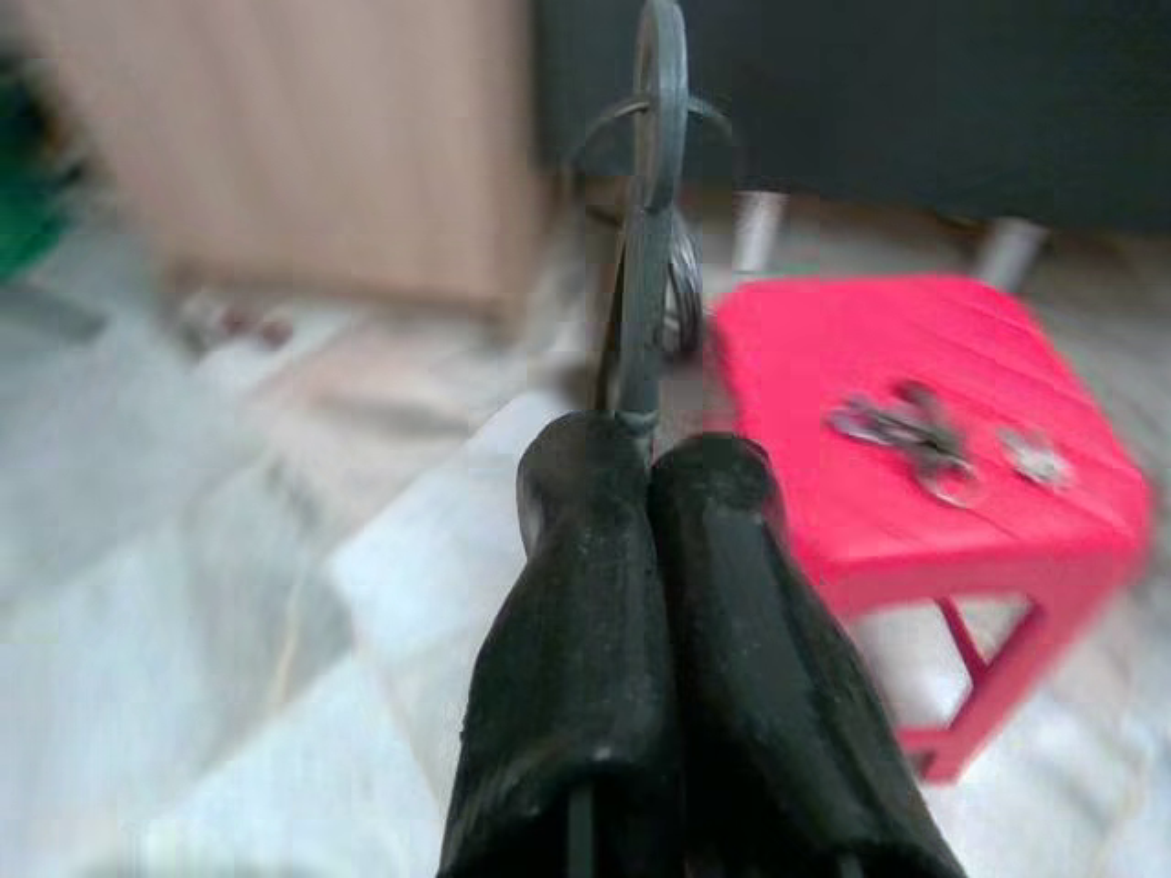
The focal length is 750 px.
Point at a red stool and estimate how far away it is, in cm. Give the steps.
Position in the image: (807, 346)
Endpoints: (834, 282), (1052, 661)
Size in pixels = sqrt((1052 - 834)**2 + (661 - 282)**2) = 437 px
Real size ~ 34.2 cm
Distance from the camera = focal length * real size / size in pixels = 750 * 34.2 / 437 = 58.7 cm
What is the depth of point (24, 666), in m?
0.841
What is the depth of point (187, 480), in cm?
99.2
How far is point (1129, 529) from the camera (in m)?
0.471
